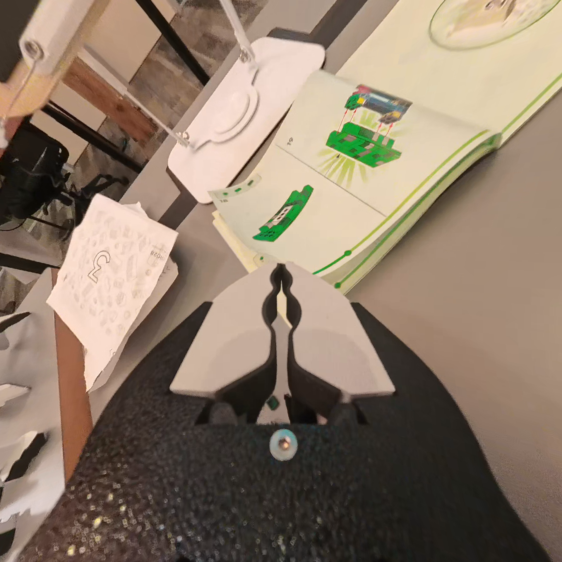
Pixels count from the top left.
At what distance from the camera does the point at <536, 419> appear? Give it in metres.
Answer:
0.119 m
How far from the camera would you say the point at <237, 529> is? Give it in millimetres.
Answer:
39 mm
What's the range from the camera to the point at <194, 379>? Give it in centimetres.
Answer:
6.7 cm
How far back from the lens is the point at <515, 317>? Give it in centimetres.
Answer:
13.3 cm
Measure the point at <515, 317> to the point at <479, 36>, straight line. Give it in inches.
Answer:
8.6 in
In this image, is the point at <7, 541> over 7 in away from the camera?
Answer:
Yep
